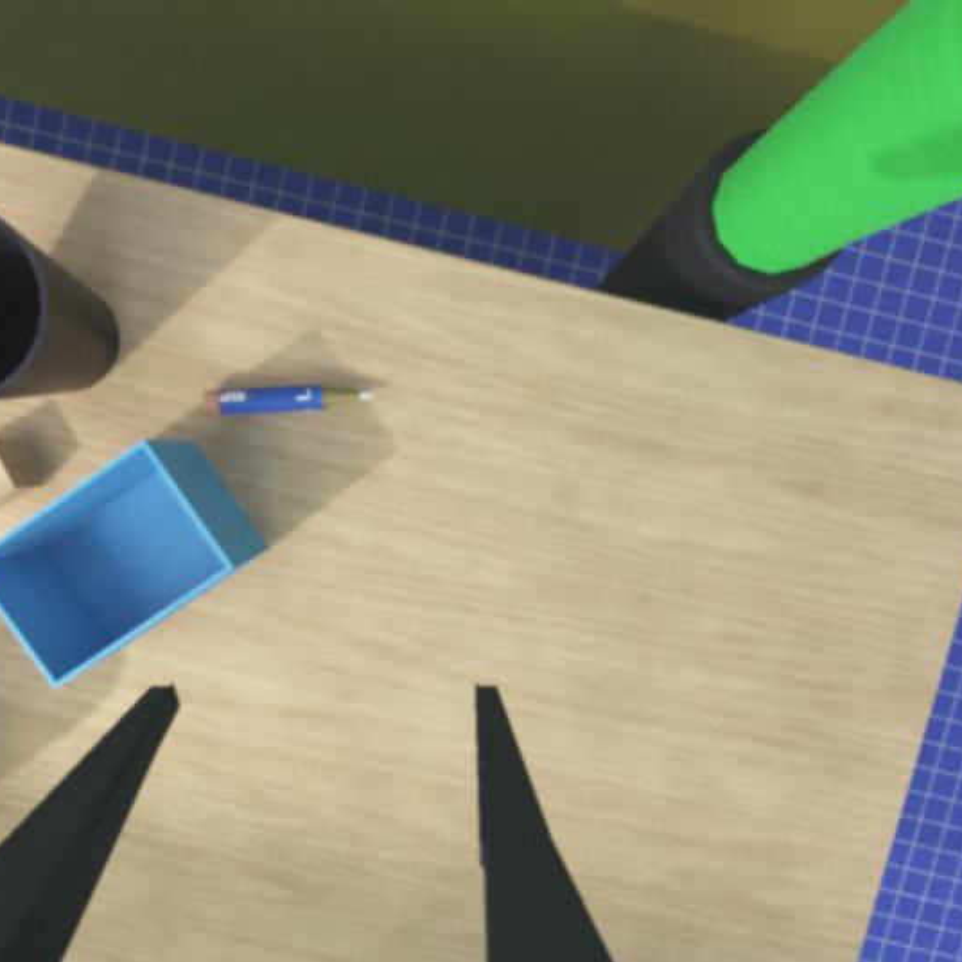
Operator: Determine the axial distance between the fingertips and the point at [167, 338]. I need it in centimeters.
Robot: 26.4 centimeters forward.
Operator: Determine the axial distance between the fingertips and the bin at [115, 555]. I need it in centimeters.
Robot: 20.6 centimeters forward.
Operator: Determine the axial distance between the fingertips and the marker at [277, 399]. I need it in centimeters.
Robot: 23.6 centimeters forward.
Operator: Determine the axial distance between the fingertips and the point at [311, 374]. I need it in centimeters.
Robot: 25.7 centimeters forward.
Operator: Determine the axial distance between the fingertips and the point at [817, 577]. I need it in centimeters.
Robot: 21.0 centimeters forward.
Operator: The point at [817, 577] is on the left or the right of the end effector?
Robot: Right.
